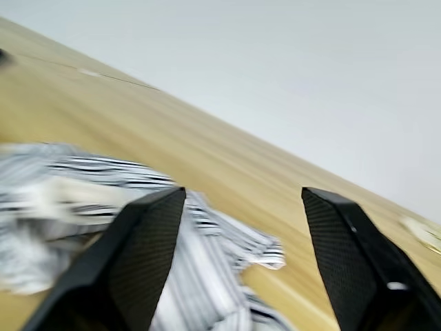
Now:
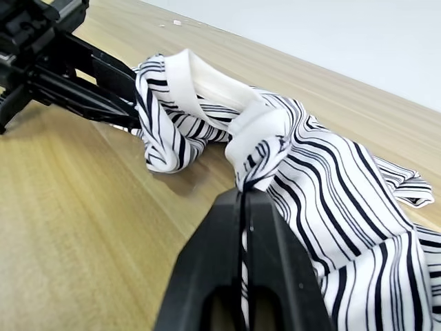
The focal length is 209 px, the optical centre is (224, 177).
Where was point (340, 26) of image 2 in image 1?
[246, 110]
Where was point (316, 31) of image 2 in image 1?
[231, 111]
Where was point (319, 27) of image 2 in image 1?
[232, 108]
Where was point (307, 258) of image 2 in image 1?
on the gripper
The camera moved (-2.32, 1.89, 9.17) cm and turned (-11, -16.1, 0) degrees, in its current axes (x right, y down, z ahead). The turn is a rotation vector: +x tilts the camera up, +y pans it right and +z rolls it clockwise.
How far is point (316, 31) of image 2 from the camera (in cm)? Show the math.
In image 1: (231, 111)
Lens distortion: small
Without the rotation = (231, 111) rotated by (11, 16.1, 0) degrees = (296, 58)
Shift in y = 58 - 31 = 27 px
Pixels from centre = 58 - 177 = -119 px
Depth = (focal length * move down - pixels from centre * move ahead) / shift = (209 * 1.89 - (-119) * 9.17) / 27 = (395.01 - (-1091.23)) / 27 = 1486.24 / 27 = 55.0 cm
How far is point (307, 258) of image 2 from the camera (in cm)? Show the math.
In image 1: it moves with the camera, so can't triangulate
Depth ≈ 6.2 cm
